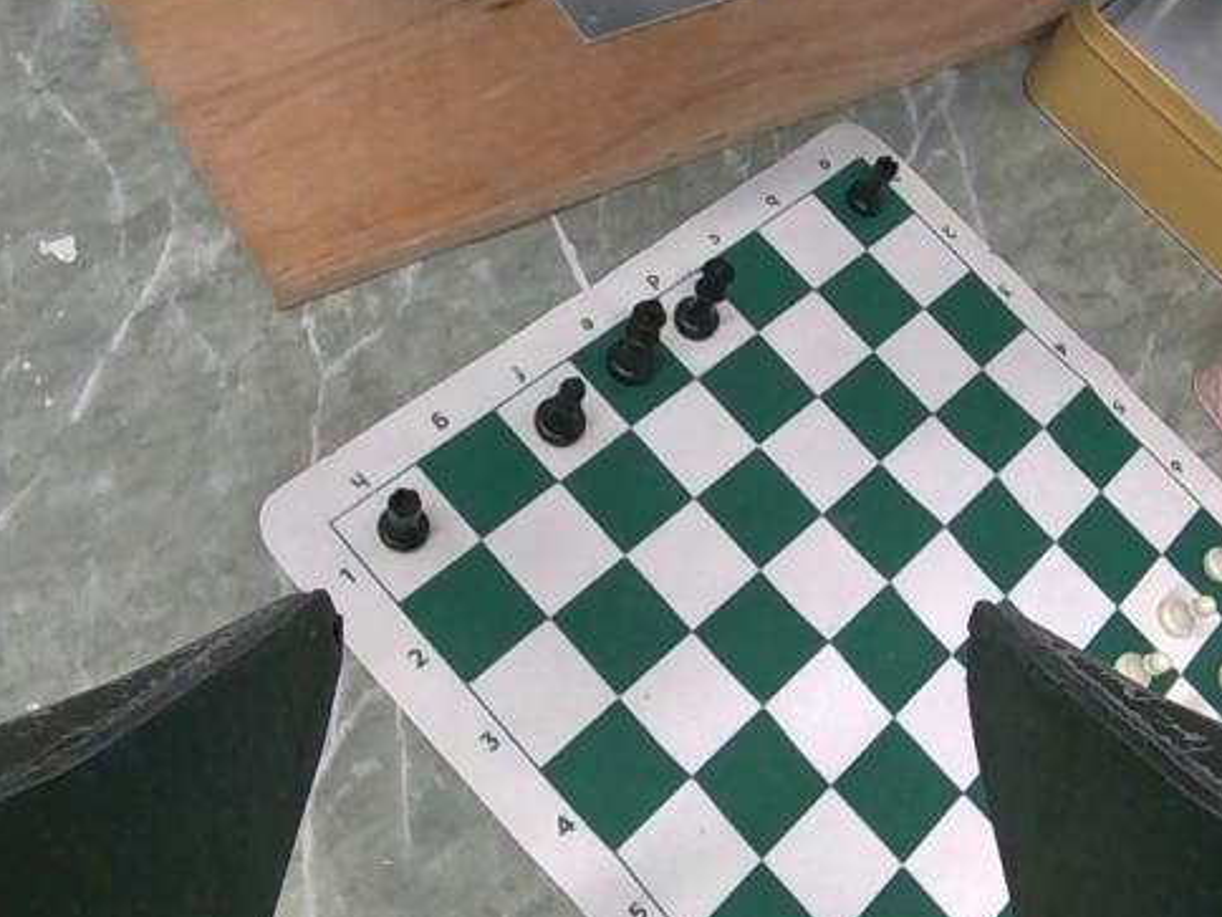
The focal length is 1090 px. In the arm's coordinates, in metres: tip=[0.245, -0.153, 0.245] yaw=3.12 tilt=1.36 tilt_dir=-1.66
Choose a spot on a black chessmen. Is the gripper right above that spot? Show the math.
Black chessmen: at (700, 306)
Going straight down, the gripper lands at: (475, 857)
Error right in the picture ≈ 0.067 m
Error up in the picture ≈ 0.212 m
Picture right, in the arm's axes = (cos(yaw), sin(yaw)) = (cos(3.12), sin(3.12)) = (-1.000, 0.022)
Picture up, in the arm's axes = (-sin(yaw), cos(yaw)) = (-0.022, -1.000)
Move = error right × picture right + error up × picture up = 0.067 × (-1.000, 0.022) + 0.212 × (-0.022, -1.000) = (-0.072, -0.211) m
Target = tip + move = (0.245, -0.153) + (-0.072, -0.211) = (0.173, -0.364) m
Distance to move = √((-0.072)² + (-0.211)²) = 0.223 m
Lined up (within 0.02 m)? 0.223 ≥ 0.02, so no
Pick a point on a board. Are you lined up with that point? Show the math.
Board: at (662, 630)
Going straight down, the gripper lands at: (475, 857)
Error right in the picture ≈ 0.059 m
Error up in the picture ≈ 0.081 m
Picture right, in the arm's axes = (cos(yaw), sin(yaw)) = (cos(3.12), sin(3.12)) = (-1.000, 0.022)
Picture up, in the arm's axes = (-sin(yaw), cos(yaw)) = (-0.022, -1.000)
Move = error right × picture right + error up × picture up = 0.059 × (-1.000, 0.022) + 0.081 × (-0.022, -1.000) = (-0.061, -0.080) m
Target = tip + move = (0.245, -0.153) + (-0.061, -0.080) = (0.184, -0.233) m
Distance to move = √((-0.061)² + (-0.080)²) = 0.101 m
Lined up (within 0.02 m)? 0.101 ≥ 0.02, so no
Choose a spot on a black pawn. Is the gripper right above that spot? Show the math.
Black pawn: at (402, 526)
Going straight down, the gripper lands at: (475, 857)
Error right in the picture ≈ -0.036 m
Error up in the picture ≈ 0.103 m
Picture right, in the arm's axes = (cos(yaw), sin(yaw)) = (cos(3.12), sin(3.12)) = (-1.000, 0.022)
Picture up, in the arm's axes = (-sin(yaw), cos(yaw)) = (-0.022, -1.000)
Move = error right × picture right + error up × picture up = -0.036 × (-1.000, 0.022) + 0.103 × (-0.022, -1.000) = (0.034, -0.104) m
Target = tip + move = (0.245, -0.153) + (0.034, -0.104) = (0.279, -0.257) m
Distance to move = √(0.034² + (-0.104)²) = 0.109 m
Lined up (within 0.02 m)? 0.109 ≥ 0.02, so no
